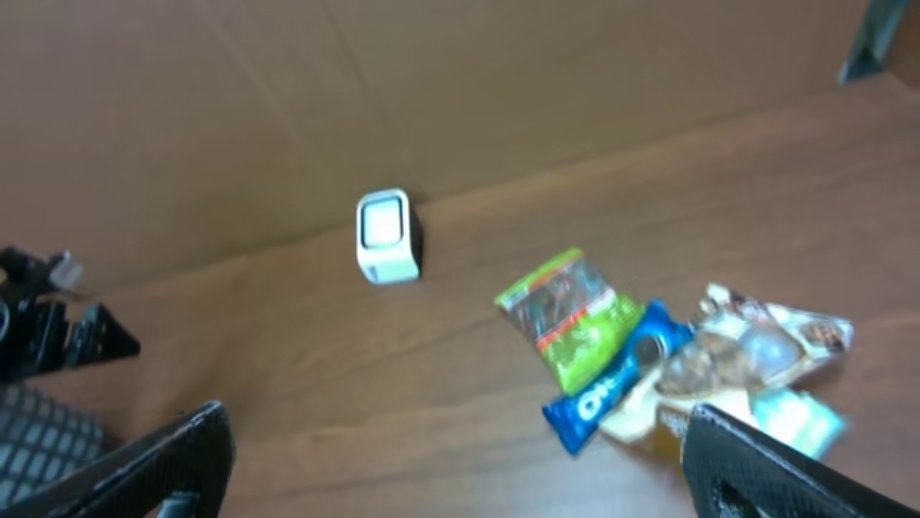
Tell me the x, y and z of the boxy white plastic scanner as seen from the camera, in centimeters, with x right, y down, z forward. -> (-10.4, -5.5, 72.3)
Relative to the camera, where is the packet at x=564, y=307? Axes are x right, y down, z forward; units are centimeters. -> (13.9, 6.5, 59.8)
